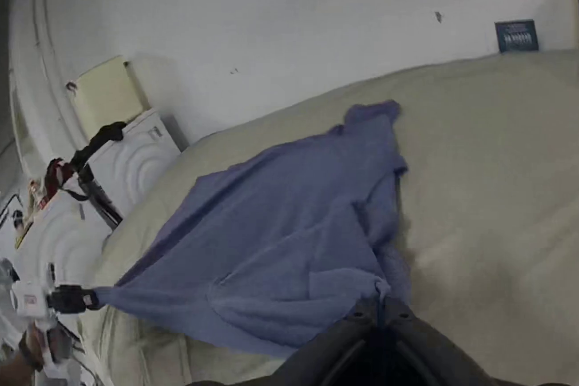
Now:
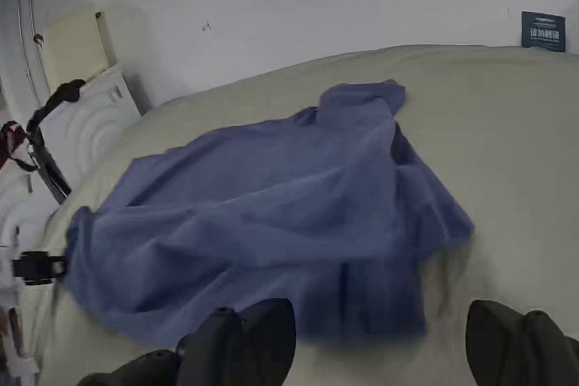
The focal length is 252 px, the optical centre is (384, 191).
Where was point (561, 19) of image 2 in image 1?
[531, 22]
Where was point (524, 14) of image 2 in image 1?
[497, 25]
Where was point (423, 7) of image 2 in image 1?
[412, 35]
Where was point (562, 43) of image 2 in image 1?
[534, 42]
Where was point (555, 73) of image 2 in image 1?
[517, 72]
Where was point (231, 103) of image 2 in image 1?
[272, 130]
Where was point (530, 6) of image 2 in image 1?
[501, 17]
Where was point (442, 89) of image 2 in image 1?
[428, 100]
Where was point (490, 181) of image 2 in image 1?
[450, 148]
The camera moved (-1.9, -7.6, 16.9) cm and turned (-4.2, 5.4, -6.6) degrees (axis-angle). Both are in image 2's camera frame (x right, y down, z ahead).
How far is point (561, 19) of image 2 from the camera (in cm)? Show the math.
Match in image 1: (531, 22)
Lens distortion: too large to triangulate
Estimated depth ≈ 59.7 cm
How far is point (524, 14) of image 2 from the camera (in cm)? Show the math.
Match in image 1: (497, 25)
Lens distortion: too large to triangulate
Estimated depth ≈ 62.3 cm
